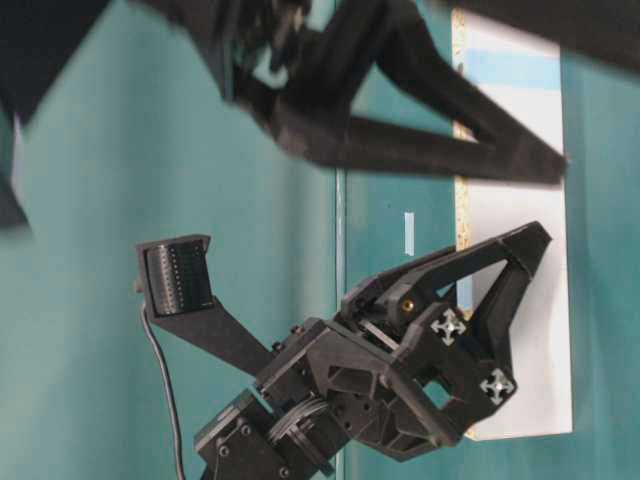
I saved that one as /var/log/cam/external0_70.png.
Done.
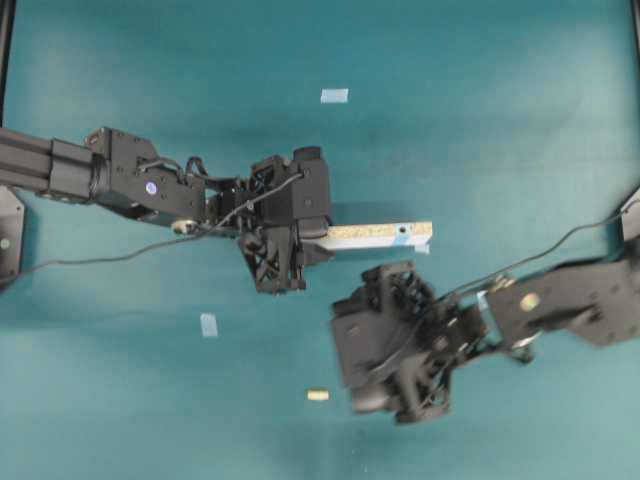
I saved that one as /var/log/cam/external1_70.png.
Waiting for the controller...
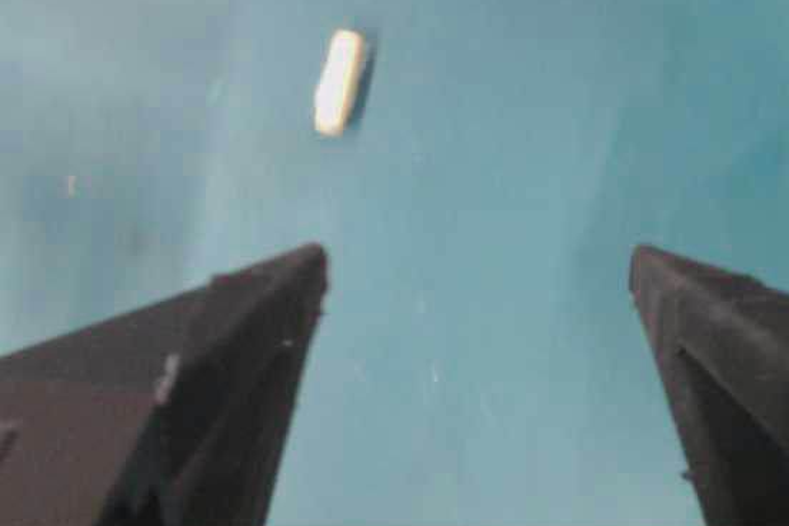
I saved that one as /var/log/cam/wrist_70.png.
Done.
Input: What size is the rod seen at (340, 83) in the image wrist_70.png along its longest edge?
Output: 2.9cm.
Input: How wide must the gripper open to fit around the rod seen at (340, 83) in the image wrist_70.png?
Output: 1.1cm.
